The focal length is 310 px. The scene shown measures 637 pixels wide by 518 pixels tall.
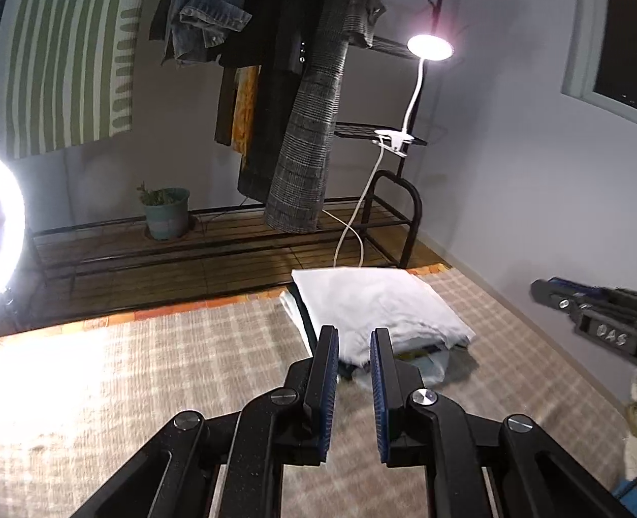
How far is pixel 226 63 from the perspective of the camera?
554 mm

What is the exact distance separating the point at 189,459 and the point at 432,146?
1.517 metres

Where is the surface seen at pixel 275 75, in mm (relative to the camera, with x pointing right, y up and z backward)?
(-118, 446, -672)

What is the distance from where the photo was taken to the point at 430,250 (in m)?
1.443

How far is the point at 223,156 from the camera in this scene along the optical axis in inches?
50.51

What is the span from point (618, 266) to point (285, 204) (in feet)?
3.343

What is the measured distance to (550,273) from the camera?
0.887 meters

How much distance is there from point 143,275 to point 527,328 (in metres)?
1.192

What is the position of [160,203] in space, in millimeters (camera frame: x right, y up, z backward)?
(-449, 155, -796)

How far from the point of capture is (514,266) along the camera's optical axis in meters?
1.030

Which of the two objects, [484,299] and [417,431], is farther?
[484,299]

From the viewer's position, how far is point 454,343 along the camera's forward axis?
1.451 ft

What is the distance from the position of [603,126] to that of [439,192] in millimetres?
825

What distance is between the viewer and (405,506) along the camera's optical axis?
259 mm

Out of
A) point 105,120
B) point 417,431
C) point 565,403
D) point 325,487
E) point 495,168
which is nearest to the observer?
point 417,431

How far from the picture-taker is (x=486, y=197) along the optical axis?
1.114 m

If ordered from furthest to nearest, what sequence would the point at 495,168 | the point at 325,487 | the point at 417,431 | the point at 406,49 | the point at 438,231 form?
the point at 438,231 → the point at 495,168 → the point at 406,49 → the point at 325,487 → the point at 417,431

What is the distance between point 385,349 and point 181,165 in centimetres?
136.3

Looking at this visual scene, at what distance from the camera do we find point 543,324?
0.920m

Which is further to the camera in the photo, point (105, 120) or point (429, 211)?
point (429, 211)

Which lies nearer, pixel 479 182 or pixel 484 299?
pixel 484 299

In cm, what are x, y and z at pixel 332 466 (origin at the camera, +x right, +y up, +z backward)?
(1.0, -23.9, -30.4)

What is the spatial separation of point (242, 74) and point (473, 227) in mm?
1055
